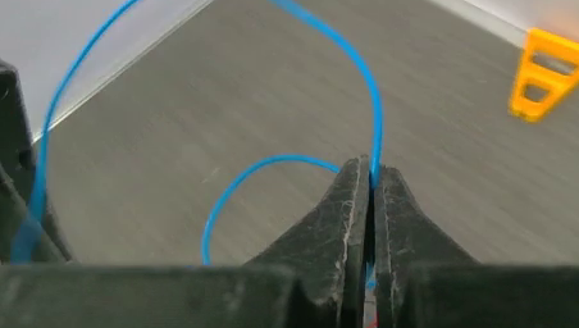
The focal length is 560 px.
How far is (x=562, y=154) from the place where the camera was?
0.583m

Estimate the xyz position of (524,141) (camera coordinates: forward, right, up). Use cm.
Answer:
(60.4, 27.0, 2.5)

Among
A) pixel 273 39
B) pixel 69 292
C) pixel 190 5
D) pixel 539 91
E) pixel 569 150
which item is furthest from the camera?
pixel 190 5

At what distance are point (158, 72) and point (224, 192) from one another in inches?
9.39

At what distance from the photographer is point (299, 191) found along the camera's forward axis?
65.9cm

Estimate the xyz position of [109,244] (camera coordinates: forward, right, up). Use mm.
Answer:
(699, -205, -91)

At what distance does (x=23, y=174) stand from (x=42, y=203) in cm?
1.4

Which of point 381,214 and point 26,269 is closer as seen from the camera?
point 26,269

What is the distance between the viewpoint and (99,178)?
75.3 centimetres

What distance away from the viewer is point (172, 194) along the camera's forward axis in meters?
0.708

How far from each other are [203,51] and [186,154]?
0.172m

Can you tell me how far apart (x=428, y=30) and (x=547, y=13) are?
0.159m

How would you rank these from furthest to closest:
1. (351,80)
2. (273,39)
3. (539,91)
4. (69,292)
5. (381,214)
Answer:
(273,39) → (351,80) → (539,91) → (381,214) → (69,292)

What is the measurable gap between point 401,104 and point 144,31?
0.425m

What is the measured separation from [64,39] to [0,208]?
2.094 ft

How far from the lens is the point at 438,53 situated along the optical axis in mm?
700

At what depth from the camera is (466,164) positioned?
613mm

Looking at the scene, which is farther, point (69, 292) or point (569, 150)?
point (569, 150)

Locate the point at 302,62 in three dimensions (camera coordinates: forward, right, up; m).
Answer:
(0.757, 0.020, 0.140)

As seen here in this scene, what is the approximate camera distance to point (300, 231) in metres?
0.100

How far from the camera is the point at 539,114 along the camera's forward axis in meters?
0.602

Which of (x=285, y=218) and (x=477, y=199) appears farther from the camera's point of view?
(x=285, y=218)

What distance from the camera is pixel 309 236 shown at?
9.6 centimetres
